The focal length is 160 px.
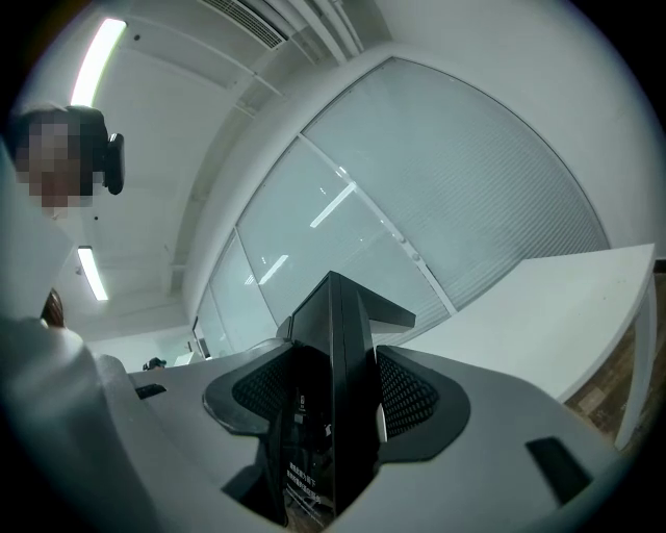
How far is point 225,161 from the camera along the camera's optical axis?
1.619 metres

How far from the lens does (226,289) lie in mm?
1548

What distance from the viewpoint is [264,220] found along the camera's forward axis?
3.940 ft

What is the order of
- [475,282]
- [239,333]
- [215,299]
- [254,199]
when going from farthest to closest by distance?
[215,299] > [239,333] > [254,199] > [475,282]

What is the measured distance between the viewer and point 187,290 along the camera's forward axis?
2401mm

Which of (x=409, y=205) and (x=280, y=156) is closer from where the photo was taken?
(x=409, y=205)

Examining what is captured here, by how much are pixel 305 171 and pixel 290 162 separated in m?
0.200

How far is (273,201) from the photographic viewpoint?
1.157 meters

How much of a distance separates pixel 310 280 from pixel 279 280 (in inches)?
11.25

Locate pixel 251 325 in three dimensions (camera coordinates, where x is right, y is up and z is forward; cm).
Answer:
(-76.9, -55.2, 132.0)

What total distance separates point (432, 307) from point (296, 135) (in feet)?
4.955

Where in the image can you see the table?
(566, 312)

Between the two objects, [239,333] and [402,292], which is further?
[239,333]

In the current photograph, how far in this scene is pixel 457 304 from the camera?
59.5 cm

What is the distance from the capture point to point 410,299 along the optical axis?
717mm

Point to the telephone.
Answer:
(335,406)

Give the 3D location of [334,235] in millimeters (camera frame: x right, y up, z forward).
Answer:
(4, 176, 902)

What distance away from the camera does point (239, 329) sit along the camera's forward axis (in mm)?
1440

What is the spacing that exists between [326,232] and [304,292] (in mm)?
405
